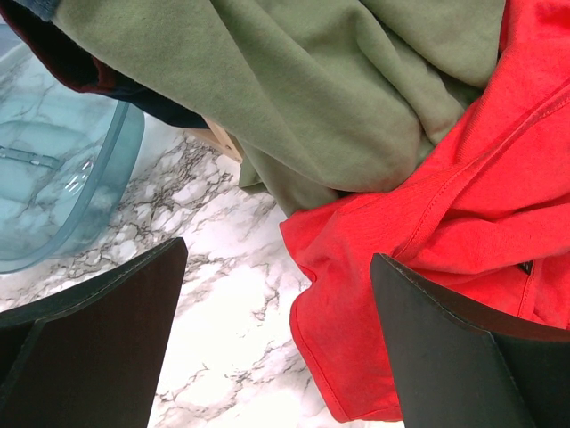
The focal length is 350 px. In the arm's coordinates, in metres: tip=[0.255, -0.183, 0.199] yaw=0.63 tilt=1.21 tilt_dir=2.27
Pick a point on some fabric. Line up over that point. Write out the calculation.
Fabric: at (337, 94)
Going straight down, the gripper lands at: (304, 292)
Gap right in the picture ≈ 0.032 m
Gap up in the picture ≈ 0.086 m
Picture right, in the arm's axes = (cos(yaw), sin(yaw)) = (cos(0.63), sin(0.63)) = (0.808, 0.589)
Picture up, in the arm's axes = (-sin(yaw), cos(yaw)) = (-0.589, 0.808)
Move = gap right × picture right + gap up × picture up = 0.032 × (0.808, 0.589) + 0.086 × (-0.589, 0.808) = (-0.025, 0.088) m
Target = tip + move = (0.255, -0.183) + (-0.025, 0.088) = (0.230, -0.095) m
Distance to move = √((-0.025)² + 0.088²) = 0.091 m
Already lined up (within 0.02 m)? 0.091 ≥ 0.02, so no
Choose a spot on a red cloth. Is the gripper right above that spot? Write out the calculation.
Red cloth: at (482, 209)
Going straight down, the gripper lands at: (304, 292)
Gap right in the picture ≈ 0.117 m
Gap up in the picture ≈ 0.045 m
Picture right, in the arm's axes = (cos(yaw), sin(yaw)) = (cos(0.63), sin(0.63)) = (0.808, 0.589)
Picture up, in the arm's axes = (-sin(yaw), cos(yaw)) = (-0.589, 0.808)
Move = gap right × picture right + gap up × picture up = 0.117 × (0.808, 0.589) + 0.045 × (-0.589, 0.808) = (0.068, 0.105) m
Target = tip + move = (0.255, -0.183) + (0.068, 0.105) = (0.323, -0.078) m
Distance to move = √(0.068² + 0.105²) = 0.125 m
Lined up (within 0.02 m)? 0.125 ≥ 0.02, so no
